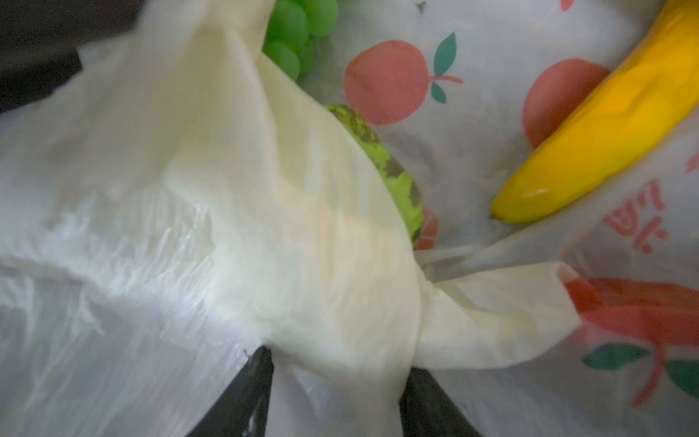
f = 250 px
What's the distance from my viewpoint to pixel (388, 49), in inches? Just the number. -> 5.0
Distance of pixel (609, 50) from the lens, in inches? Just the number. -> 4.1
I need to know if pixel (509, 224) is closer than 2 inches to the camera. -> No.
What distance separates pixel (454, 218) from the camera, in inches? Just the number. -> 4.4
